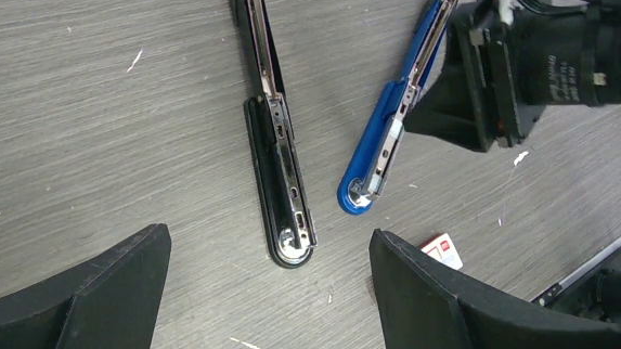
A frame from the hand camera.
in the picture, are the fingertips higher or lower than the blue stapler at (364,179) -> Lower.
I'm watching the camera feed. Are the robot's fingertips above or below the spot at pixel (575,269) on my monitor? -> Above.
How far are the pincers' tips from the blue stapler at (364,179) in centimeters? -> 26.8 cm.
